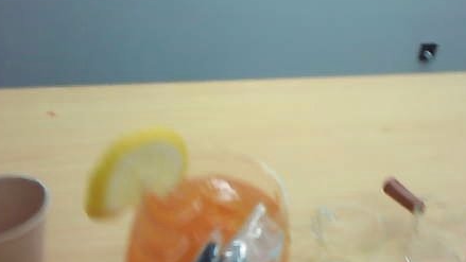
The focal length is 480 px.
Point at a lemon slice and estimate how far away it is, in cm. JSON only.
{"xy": [147, 159], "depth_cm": 20.5}
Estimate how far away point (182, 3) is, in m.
1.745
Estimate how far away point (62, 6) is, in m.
1.577
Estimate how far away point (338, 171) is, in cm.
59.4
